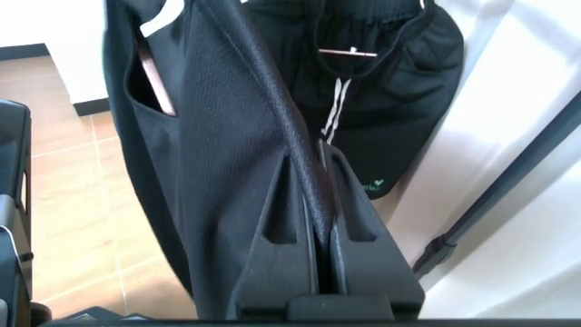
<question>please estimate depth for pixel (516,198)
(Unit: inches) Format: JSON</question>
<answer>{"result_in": 19.8}</answer>
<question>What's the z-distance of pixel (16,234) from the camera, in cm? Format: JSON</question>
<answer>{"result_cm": 35.6}</answer>
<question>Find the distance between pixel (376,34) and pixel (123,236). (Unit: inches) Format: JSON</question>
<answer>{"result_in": 46.5}</answer>
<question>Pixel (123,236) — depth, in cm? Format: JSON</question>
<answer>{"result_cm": 117.8}</answer>
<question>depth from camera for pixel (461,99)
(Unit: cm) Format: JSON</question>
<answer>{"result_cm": 52.8}</answer>
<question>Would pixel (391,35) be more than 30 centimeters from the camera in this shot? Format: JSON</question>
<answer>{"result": true}</answer>
